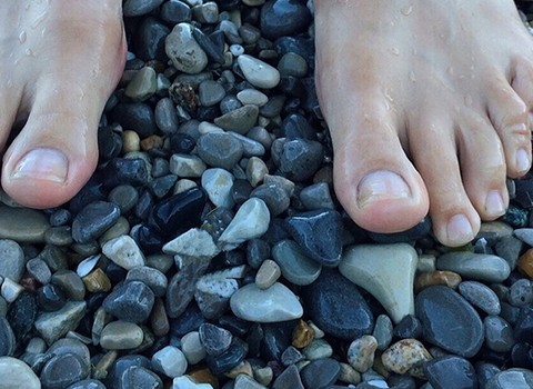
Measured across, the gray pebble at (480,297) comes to 6mm.
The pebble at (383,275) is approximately 23mm in width.
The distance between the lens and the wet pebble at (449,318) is 281mm.
